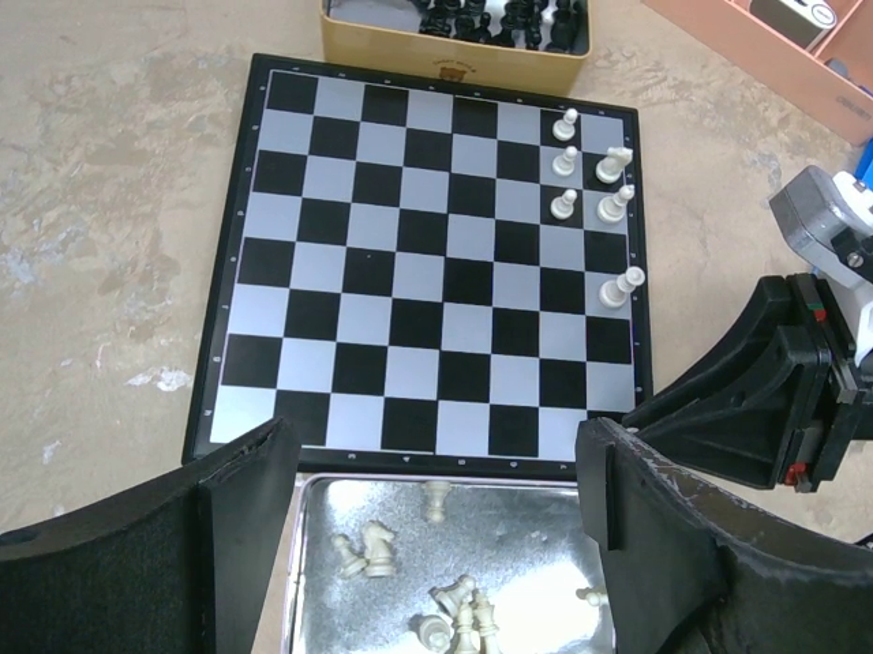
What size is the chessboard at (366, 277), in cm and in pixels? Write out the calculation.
Actual size ≈ 28.1 cm
Endpoints: (216, 256), (647, 318)
Size in pixels = √((647 - 216)² + (318 - 256)²) = 435 px
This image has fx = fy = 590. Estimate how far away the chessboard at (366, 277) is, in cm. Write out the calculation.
Distance from the camera = focal length · actual size / size in pixels = 590 · 28.1 / 435 = 38.1 cm
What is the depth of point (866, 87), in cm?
49.8
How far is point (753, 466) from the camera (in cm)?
30.9
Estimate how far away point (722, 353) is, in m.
0.31
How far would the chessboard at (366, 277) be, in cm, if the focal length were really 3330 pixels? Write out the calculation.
Distance from the camera = focal length · actual size / size in pixels = 3330 · 28.1 / 435 = 215.1 cm
